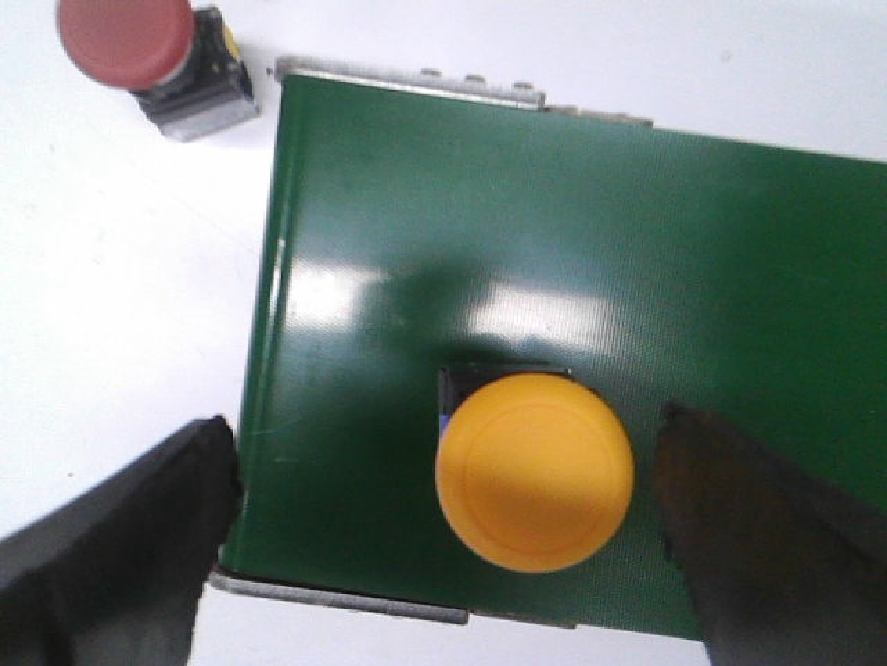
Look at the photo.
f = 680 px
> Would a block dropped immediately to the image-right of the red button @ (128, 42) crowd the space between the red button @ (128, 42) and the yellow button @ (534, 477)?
yes
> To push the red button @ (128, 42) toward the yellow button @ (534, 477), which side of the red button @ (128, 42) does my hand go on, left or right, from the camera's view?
left
